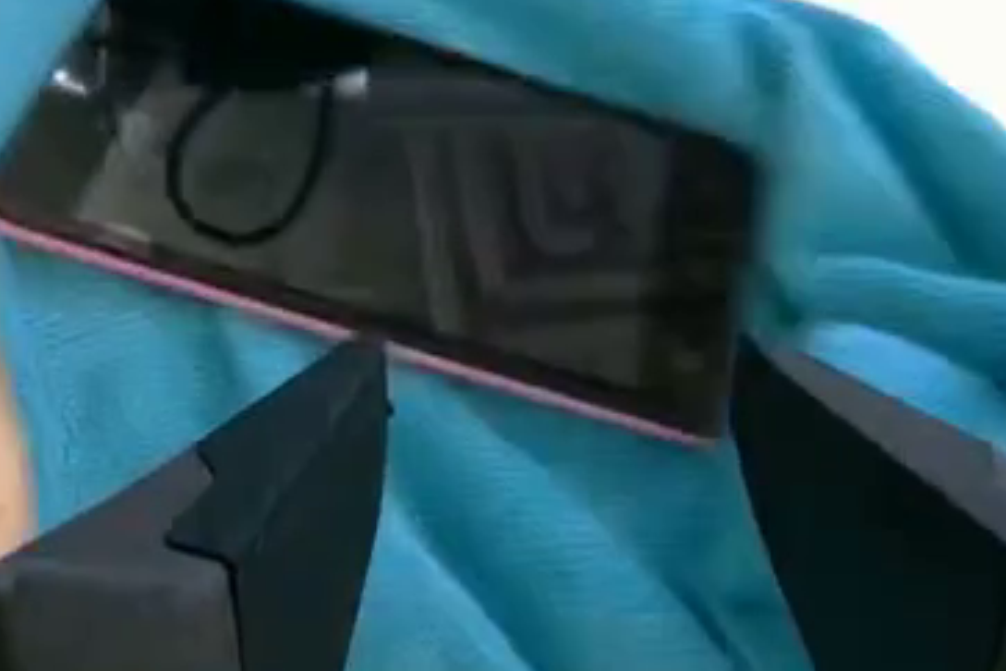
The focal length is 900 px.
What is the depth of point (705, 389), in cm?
18.1
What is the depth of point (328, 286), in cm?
17.8
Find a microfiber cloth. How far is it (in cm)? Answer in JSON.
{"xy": [575, 605], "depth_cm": 15.9}
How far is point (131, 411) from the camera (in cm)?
16.6
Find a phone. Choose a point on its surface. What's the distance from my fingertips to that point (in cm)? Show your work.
Where the fingertips would meet: at (593, 385), depth: about 10.9 cm
Phone: at (267, 156), depth: about 18.9 cm
Ahead = object depth - fingertip depth = 18.9 - 10.9 = 8.0 cm
Right of the fingertips: about -6.1 cm
Down from the fingertips: about -3.4 cm
Straight-line distance = sqrt(ahead^2 + right^2 + down^2) = sqrt(8.0^2 + (-6.1)^2 + (-3.4)^2) = 10.6 cm
